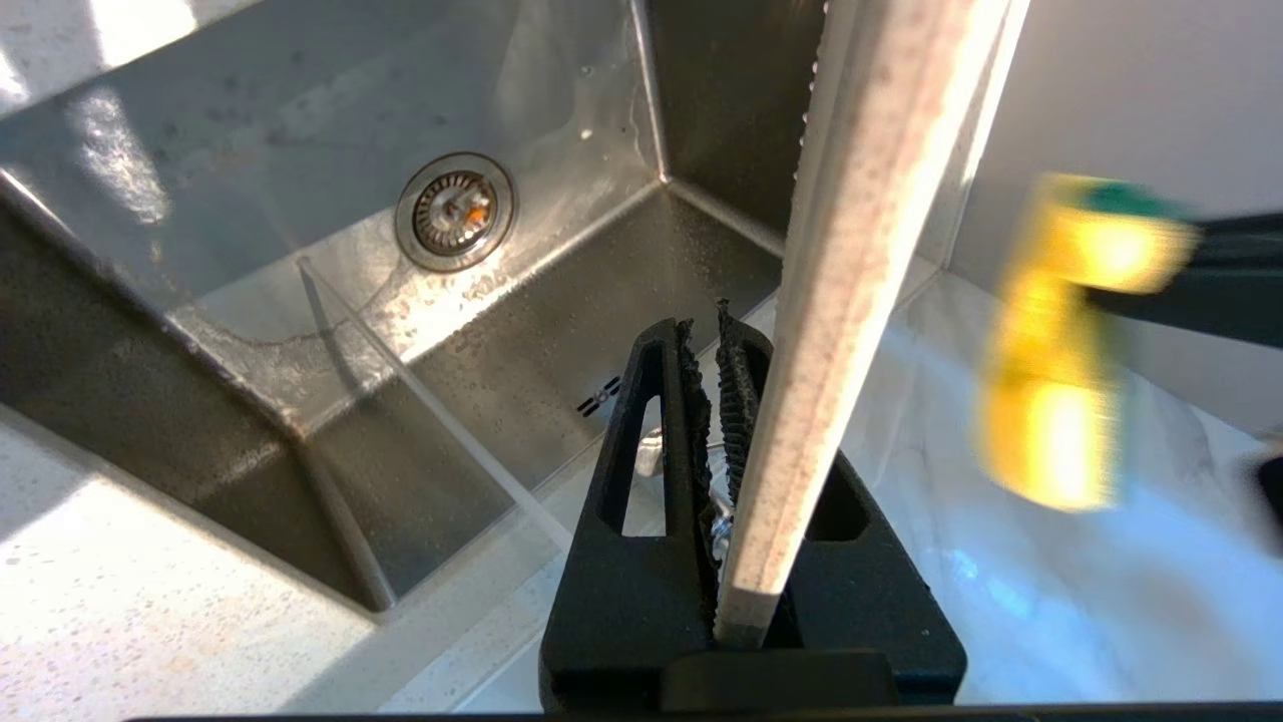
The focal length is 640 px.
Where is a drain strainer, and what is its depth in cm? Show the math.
Pixel: (456, 197)
Edges: (409, 257), (498, 167)
Size in the image = sqrt((498 - 409)^2 + (257 - 167)^2) = 127 px
True size: about 11.7 cm
Distance = focal length * true size / size in the image = 640 * 11.7 / 127 = 59.0 cm
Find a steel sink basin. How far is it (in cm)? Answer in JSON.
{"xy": [221, 163], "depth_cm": 44.7}
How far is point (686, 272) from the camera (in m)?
0.681
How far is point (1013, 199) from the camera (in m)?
0.681
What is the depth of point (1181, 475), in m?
0.632
